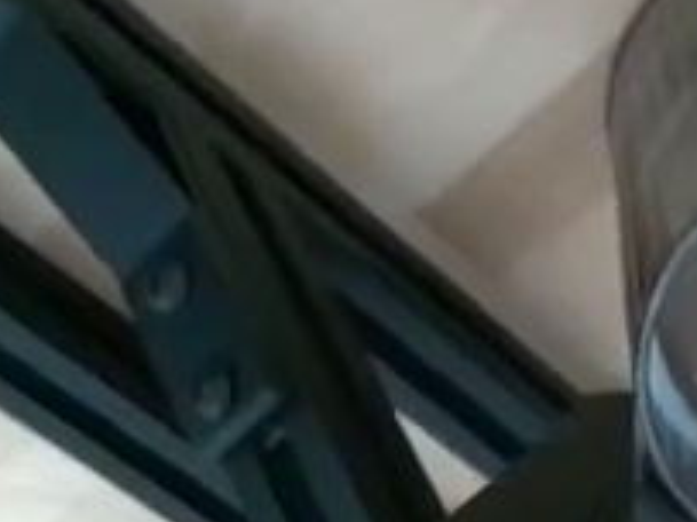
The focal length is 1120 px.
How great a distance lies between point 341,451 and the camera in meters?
0.184

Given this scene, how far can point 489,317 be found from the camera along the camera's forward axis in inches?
9.70

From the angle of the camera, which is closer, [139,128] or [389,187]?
[139,128]

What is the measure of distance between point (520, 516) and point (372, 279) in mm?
150

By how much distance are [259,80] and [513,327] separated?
0.075 meters

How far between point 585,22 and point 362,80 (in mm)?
46

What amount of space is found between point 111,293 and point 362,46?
8.1 centimetres

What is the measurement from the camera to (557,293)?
242mm

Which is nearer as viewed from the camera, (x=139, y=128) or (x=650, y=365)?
(x=650, y=365)

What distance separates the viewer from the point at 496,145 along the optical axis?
22.7 centimetres

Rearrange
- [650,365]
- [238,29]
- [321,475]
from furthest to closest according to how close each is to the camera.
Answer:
1. [238,29]
2. [321,475]
3. [650,365]

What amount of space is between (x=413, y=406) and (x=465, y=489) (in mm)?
31

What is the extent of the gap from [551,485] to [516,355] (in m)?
0.164

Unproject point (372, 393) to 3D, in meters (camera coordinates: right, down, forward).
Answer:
(0.005, 0.022, 0.196)

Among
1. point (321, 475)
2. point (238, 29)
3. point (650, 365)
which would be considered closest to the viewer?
point (650, 365)

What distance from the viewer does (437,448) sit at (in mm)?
253

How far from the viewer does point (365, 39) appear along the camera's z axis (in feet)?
0.724

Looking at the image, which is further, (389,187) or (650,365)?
(389,187)

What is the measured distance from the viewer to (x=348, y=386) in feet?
0.641

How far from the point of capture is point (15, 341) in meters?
0.251

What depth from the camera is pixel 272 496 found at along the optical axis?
0.191 meters

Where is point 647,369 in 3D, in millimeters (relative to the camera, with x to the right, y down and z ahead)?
(41, 15, 150)

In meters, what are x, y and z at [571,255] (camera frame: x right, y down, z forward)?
(0.048, -0.001, 0.237)
